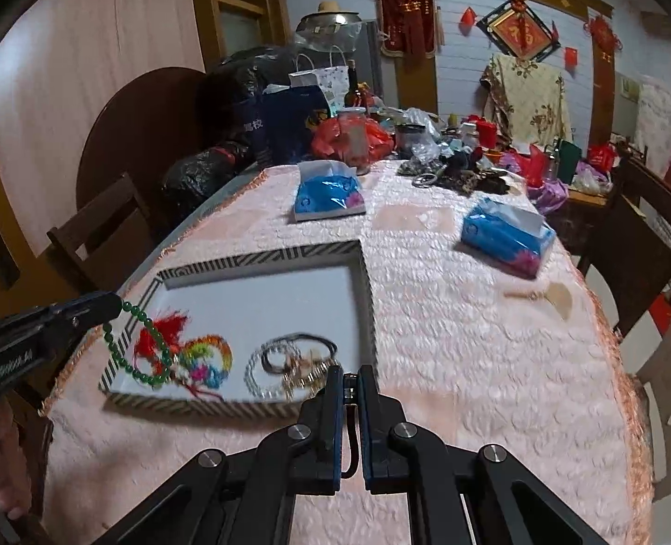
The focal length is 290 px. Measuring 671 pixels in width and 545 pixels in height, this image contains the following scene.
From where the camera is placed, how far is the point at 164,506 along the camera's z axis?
42mm

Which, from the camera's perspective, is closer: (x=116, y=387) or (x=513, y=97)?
(x=116, y=387)

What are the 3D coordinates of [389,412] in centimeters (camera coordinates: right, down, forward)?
(1.8, 4.5, 8.4)

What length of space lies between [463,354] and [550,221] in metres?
1.77

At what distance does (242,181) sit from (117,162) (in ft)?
1.76

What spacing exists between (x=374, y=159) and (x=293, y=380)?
0.66 m

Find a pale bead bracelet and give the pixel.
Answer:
[262,381]

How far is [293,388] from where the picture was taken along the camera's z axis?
260mm

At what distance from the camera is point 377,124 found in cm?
73.5

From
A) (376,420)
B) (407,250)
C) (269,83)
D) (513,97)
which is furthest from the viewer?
(513,97)

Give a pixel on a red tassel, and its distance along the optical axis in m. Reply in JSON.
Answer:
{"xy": [167, 333], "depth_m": 0.339}

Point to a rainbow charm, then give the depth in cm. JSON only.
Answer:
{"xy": [208, 360], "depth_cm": 29.6}

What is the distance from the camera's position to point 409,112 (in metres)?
0.85

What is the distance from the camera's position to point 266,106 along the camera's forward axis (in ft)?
2.53

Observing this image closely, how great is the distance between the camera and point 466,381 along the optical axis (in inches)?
9.46

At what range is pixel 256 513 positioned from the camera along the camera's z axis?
43mm

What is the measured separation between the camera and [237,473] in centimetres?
5.9

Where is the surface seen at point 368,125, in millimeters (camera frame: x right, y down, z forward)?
(84, -392, 690)

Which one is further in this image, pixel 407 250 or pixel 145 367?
pixel 407 250

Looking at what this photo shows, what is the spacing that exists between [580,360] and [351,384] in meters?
0.29
